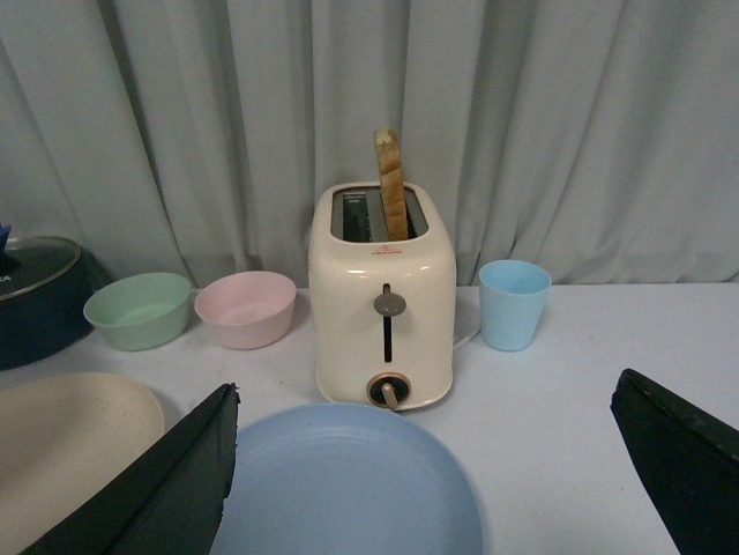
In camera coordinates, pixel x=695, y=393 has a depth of eighteen inches.
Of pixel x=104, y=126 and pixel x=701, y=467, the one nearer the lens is pixel x=701, y=467.
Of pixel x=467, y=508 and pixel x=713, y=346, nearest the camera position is pixel x=467, y=508.
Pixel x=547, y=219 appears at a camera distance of twenty-two inches.
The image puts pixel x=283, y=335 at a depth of twenty-two inches.
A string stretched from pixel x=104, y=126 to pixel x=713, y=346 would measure twenty-eight inches.
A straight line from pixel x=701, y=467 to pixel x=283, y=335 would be twenty inches long.
